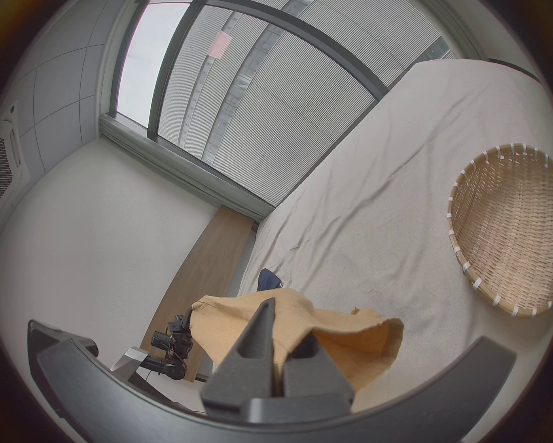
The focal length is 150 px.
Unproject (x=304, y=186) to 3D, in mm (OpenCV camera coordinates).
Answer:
(215, -269, 1102)

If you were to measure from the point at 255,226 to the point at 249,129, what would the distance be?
0.960m

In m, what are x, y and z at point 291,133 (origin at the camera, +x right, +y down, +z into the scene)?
(0.130, -0.714, 1.095)

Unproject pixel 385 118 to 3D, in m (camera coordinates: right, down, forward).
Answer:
(0.549, -0.516, 0.546)

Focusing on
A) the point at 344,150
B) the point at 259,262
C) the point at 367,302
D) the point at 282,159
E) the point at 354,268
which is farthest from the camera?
the point at 282,159

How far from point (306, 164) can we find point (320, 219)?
776mm

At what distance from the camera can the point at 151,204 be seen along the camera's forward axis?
115.3 cm

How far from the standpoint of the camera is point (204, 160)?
1396 millimetres

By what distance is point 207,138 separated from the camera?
4.041ft

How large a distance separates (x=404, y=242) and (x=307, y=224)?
1.577 feet

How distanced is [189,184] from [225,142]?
0.560 m

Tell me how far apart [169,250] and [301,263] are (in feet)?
3.488

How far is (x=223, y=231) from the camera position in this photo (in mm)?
1371

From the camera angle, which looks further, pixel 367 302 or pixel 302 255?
pixel 302 255

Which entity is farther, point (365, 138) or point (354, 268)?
point (365, 138)

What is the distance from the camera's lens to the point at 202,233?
129.6cm

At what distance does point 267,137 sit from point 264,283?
110.4cm

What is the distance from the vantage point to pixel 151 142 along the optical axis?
1.125 meters

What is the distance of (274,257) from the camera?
0.863 meters

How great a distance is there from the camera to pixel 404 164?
1.170 ft

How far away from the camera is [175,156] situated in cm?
120.1

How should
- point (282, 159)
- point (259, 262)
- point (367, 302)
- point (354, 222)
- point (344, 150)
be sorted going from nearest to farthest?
point (367, 302) → point (354, 222) → point (344, 150) → point (259, 262) → point (282, 159)

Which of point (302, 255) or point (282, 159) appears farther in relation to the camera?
point (282, 159)
